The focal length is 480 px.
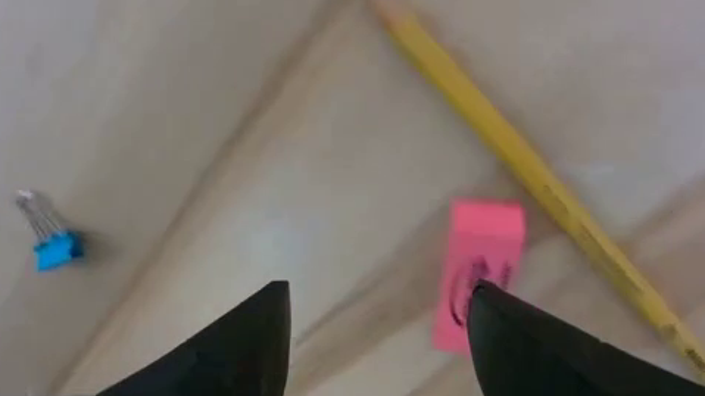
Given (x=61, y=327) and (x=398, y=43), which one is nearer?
(x=398, y=43)

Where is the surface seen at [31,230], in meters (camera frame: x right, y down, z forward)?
(-0.109, 0.011, 0.156)

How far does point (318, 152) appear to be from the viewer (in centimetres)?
13.7

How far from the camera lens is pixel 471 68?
0.410 ft

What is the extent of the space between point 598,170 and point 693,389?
0.084 m

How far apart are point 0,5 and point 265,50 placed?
0.237ft

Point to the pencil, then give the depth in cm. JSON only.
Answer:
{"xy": [537, 190], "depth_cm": 13.8}

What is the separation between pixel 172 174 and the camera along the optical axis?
143 millimetres

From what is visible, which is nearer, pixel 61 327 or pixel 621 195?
pixel 621 195

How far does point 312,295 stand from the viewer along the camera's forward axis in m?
0.159

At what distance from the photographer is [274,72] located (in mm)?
128

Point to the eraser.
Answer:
(479, 273)

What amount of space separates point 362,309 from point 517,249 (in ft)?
0.177

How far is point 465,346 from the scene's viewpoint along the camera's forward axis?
0.538ft

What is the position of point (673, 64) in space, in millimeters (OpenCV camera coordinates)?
(79, -33, 121)

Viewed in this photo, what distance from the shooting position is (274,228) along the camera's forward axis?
149mm

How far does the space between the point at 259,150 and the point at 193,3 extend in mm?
42

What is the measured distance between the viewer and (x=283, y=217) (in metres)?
0.147
